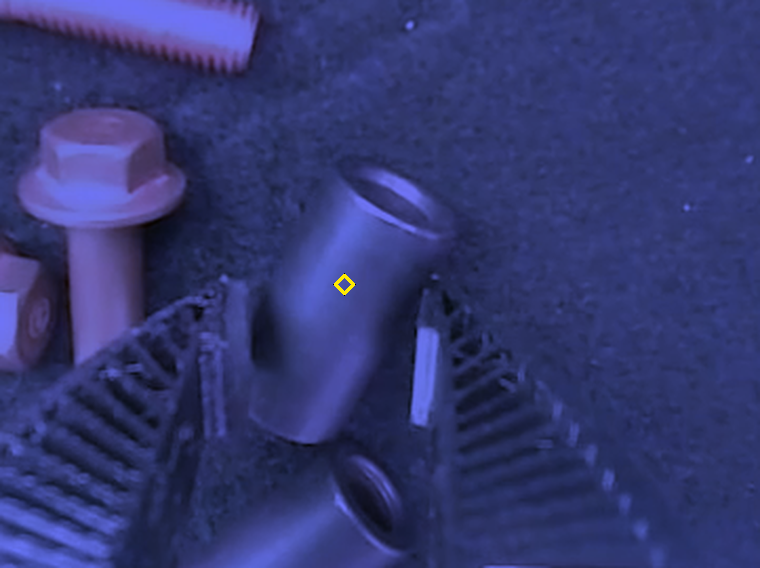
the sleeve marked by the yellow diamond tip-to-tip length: 42 millimeters
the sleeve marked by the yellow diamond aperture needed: 19 millimeters
